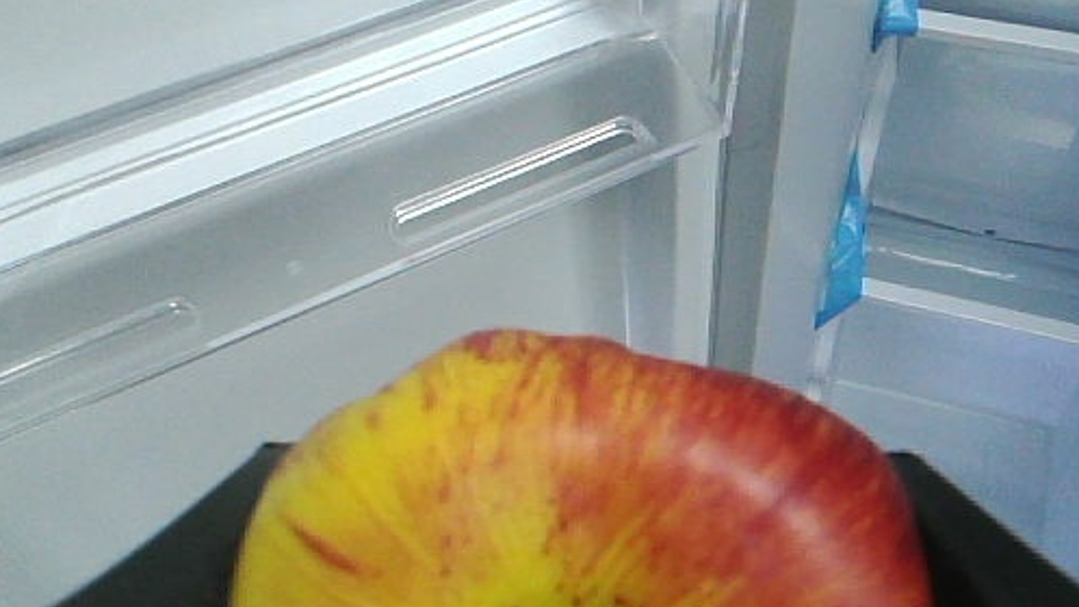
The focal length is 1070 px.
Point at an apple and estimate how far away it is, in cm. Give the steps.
Pixel: (570, 573)
Edge pixels: (237, 571), (924, 571)
Size in the image = 924 - 237 = 687 px
Physical size ≈ 5.9 cm
Depth = focal length · physical size / size in the image = 1070 · 5.9 / 687 = 9.2 cm
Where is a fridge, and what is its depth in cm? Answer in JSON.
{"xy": [720, 168], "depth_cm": 45.8}
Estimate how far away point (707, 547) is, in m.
0.087
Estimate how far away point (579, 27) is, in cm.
35.2
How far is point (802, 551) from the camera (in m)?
0.088
